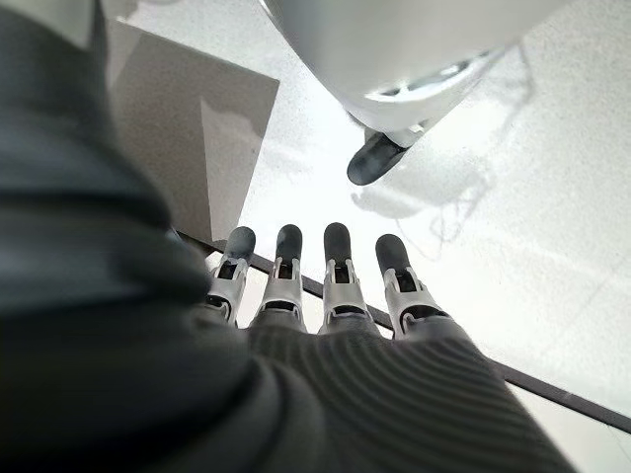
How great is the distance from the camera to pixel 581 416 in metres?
0.539

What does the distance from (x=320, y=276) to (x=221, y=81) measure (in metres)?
0.442

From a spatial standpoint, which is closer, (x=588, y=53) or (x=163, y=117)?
(x=588, y=53)

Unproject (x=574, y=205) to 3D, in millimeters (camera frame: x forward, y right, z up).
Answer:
(525, 428, 51)

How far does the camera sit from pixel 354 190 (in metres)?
0.586

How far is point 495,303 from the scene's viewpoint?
59.6cm

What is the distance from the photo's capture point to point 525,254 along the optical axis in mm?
560

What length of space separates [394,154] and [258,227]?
1.023 feet

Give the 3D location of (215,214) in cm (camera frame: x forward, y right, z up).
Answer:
(62.3, -21.6, 4.8)

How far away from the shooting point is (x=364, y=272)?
2.029 feet

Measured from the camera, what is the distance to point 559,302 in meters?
0.572

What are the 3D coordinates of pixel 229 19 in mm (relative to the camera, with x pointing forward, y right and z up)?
(546, -162, 409)

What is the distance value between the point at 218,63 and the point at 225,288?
606 mm

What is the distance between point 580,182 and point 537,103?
0.147 metres

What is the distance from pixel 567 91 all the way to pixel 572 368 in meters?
0.504

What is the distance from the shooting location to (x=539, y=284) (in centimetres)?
57.1

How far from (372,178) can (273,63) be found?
0.939 ft

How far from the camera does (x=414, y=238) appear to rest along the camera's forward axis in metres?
0.590

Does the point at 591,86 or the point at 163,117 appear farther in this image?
the point at 163,117

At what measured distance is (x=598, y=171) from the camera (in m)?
0.505
